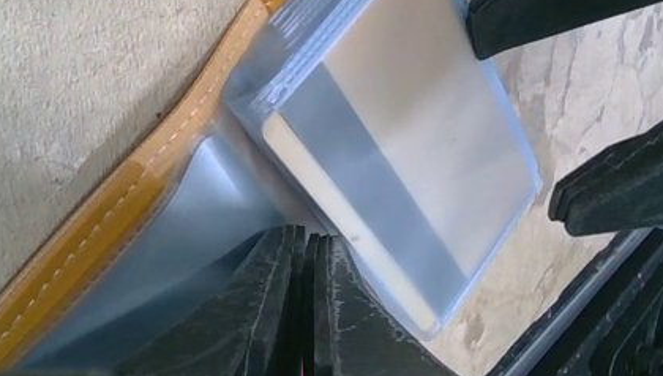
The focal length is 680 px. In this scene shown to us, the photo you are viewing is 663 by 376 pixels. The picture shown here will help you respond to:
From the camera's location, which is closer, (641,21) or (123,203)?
(123,203)

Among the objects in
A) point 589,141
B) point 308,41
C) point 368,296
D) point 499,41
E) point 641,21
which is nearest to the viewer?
point 368,296

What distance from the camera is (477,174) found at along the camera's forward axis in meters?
0.174

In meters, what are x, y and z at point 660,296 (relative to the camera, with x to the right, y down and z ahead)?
(0.184, 0.060, 0.379)

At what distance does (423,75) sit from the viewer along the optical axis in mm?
148

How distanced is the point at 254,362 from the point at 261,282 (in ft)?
0.095

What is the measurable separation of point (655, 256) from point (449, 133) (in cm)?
28.1

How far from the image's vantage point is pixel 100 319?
12.1cm

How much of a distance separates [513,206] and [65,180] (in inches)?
4.79

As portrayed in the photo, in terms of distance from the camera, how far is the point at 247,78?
129 millimetres

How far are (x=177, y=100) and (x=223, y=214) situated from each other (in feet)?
0.079

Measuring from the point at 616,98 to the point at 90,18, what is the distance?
0.264m

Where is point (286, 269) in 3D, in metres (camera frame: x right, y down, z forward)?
(-0.008, 0.014, 0.118)

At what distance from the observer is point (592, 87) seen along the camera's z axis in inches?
11.27

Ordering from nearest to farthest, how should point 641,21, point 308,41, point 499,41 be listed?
point 308,41 < point 499,41 < point 641,21

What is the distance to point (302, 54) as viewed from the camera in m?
0.127

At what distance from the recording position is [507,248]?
0.251 meters

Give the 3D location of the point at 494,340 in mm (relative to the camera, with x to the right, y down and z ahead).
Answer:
(61, 57, 258)

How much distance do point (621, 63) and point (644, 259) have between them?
0.409 feet

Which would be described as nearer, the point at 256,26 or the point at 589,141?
the point at 256,26

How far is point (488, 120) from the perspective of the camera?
0.170 metres

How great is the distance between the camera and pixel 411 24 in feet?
0.462

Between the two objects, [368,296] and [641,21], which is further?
[641,21]
